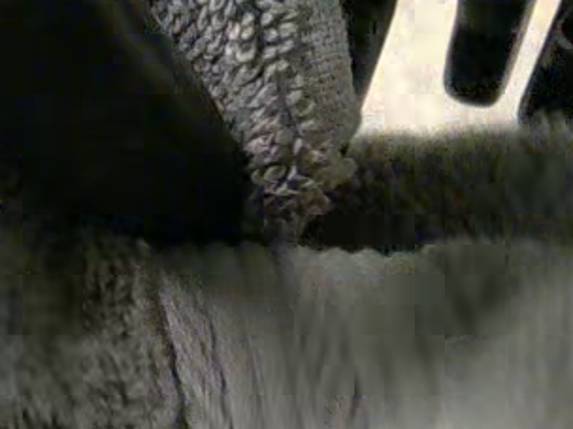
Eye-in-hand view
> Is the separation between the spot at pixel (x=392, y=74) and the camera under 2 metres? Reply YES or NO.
YES
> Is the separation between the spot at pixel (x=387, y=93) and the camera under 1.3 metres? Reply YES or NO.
YES
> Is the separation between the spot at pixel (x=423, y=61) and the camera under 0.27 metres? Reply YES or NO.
NO
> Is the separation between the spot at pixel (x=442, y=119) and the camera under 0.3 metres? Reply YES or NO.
NO
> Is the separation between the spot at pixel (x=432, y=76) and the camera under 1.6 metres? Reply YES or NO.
YES
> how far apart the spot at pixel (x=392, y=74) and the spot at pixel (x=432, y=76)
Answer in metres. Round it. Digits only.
0.04
